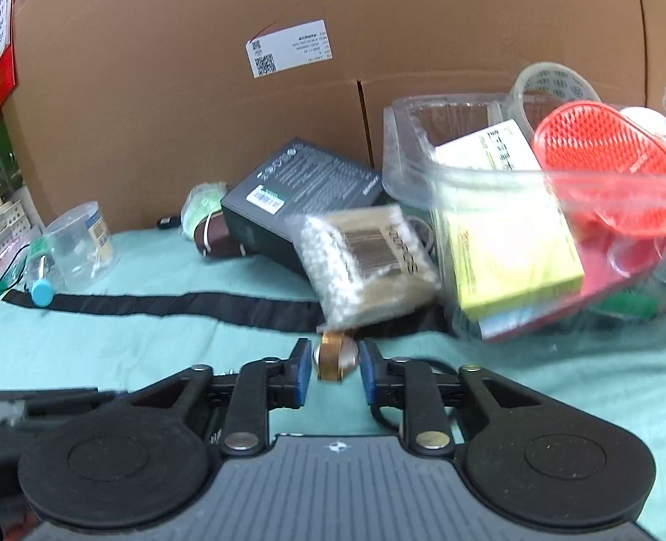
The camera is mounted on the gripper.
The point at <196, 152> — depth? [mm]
It's about 342 mm away.
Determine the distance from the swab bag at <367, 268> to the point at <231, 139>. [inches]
About 9.5 in, straight-line.
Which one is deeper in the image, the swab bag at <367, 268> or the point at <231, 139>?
The more distant is the point at <231, 139>.
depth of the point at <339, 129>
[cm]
I'd say 30.4 cm.
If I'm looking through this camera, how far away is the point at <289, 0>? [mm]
It's 223 mm away.
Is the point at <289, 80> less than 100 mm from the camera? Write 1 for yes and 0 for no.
0
